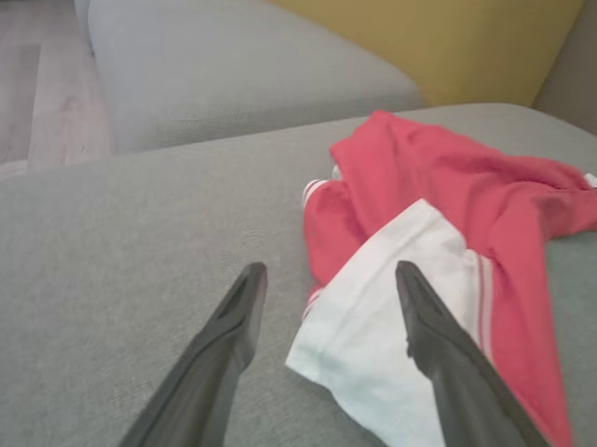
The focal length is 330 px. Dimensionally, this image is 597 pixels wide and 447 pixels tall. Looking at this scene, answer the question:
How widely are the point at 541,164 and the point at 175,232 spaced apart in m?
0.327

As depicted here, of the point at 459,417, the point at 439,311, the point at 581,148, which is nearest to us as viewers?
the point at 459,417

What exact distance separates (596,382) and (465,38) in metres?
0.661

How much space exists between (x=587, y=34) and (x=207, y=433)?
990 millimetres

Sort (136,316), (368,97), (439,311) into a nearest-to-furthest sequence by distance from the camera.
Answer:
(439,311), (136,316), (368,97)

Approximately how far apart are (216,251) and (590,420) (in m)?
0.243

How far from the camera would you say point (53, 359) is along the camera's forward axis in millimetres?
169

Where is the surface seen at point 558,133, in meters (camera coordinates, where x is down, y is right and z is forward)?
(-0.133, 0.380, 0.453)

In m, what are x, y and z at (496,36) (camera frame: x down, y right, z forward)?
(-0.356, 0.374, 0.607)

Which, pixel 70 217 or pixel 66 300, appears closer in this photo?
pixel 66 300

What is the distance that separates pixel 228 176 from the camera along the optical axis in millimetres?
301

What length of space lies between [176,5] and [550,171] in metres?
0.952

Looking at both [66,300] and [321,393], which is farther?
[66,300]

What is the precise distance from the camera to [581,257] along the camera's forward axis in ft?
0.801

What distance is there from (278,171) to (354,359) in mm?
201

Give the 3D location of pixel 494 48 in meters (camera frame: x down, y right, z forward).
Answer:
(-0.341, 0.380, 0.621)

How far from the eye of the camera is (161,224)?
0.247 m

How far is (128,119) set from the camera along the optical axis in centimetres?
53.4

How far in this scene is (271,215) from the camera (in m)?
0.257

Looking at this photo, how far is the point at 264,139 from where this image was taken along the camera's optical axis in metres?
0.366

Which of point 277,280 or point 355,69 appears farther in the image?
point 355,69

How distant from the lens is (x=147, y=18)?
798 millimetres

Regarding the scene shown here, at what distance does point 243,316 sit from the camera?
0.081 m
